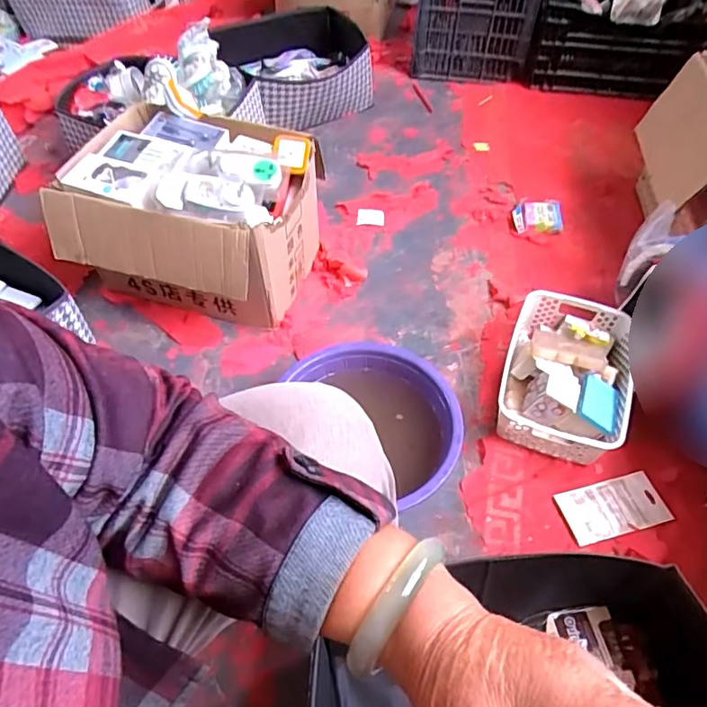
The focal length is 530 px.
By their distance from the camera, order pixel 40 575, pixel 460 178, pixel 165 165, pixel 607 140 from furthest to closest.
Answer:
pixel 607 140 → pixel 460 178 → pixel 165 165 → pixel 40 575

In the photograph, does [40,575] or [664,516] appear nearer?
[40,575]

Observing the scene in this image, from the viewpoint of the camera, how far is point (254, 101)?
4.356 feet

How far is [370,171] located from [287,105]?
0.881 feet

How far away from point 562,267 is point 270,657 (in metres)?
0.926

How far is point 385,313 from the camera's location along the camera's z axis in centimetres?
108.3

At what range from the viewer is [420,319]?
106.6cm

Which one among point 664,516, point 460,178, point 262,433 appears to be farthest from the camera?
point 460,178

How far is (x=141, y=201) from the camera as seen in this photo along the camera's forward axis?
0.871m

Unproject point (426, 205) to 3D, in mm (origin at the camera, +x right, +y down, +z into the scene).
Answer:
(179, -361, 1289)

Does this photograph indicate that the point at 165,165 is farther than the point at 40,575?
Yes

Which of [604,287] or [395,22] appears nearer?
[604,287]

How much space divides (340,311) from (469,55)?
3.315 ft

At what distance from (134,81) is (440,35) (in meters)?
0.881

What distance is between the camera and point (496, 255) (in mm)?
1180

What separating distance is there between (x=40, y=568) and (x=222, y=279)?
2.314 ft

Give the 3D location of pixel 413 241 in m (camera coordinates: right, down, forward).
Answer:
(0.136, -0.255, 1.205)

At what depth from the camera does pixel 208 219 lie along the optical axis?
841 millimetres

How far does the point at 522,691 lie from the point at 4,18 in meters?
2.870

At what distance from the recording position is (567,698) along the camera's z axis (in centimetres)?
18.8

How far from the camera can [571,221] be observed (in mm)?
1233

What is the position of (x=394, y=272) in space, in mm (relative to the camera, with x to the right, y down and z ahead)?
(90, -177, 1163)

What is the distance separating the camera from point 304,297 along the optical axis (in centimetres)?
112.3
